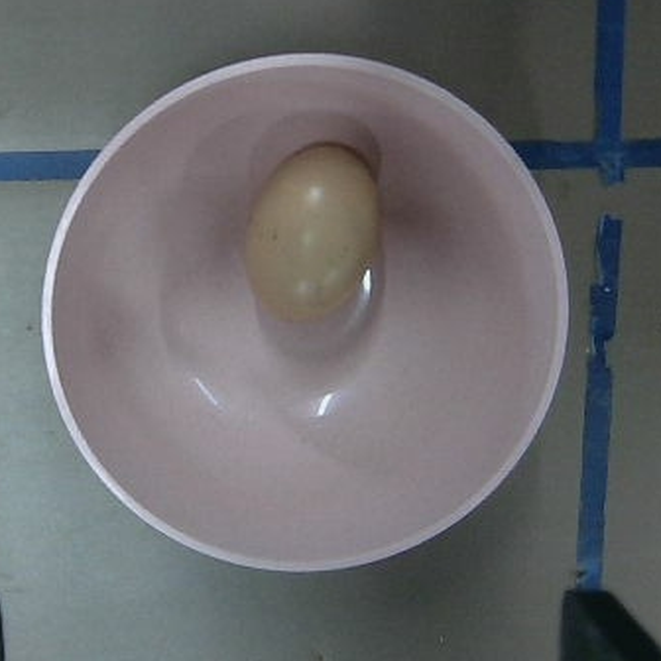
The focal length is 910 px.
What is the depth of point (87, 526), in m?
0.337
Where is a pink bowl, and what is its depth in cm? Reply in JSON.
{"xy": [274, 445], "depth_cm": 31.6}
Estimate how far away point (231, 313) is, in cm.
31.7
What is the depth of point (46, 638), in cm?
34.4
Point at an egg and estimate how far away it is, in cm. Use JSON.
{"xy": [309, 250], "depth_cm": 28.3}
